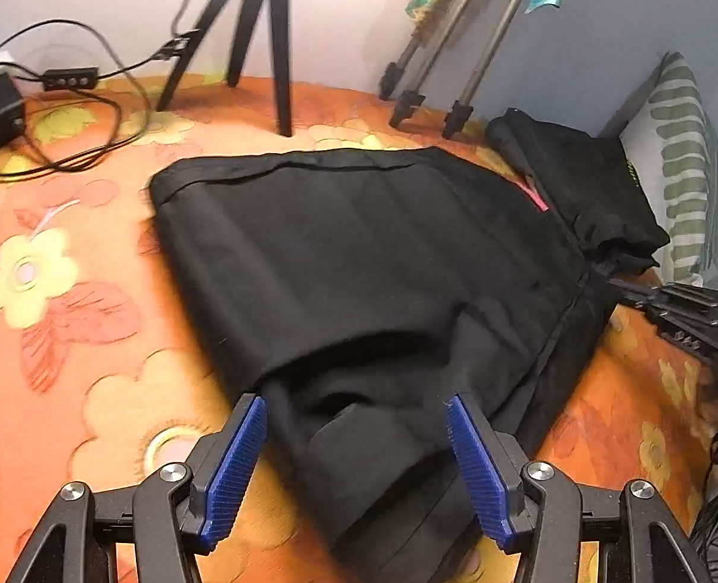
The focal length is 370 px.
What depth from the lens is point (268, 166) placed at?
0.221 meters

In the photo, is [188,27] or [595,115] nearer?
[188,27]

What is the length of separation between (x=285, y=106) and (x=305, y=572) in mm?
322

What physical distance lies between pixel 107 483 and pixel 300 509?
0.085 meters

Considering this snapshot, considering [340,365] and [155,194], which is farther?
[155,194]

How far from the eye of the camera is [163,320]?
16.4 centimetres

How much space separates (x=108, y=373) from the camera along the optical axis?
0.137m

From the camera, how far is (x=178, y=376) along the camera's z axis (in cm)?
15.1

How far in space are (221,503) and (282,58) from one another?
0.977 feet

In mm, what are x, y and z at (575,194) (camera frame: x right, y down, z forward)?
(252, -115, 361)

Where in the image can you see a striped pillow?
(681,166)

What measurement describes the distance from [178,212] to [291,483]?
0.468ft

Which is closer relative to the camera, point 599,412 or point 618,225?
point 599,412

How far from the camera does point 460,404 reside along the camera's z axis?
103 millimetres

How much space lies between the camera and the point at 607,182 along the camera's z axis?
422 millimetres

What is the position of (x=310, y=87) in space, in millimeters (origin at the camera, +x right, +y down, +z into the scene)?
(-58, -247, 390)

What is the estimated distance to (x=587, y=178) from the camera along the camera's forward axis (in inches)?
16.19

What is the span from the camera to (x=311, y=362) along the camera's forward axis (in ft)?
0.462
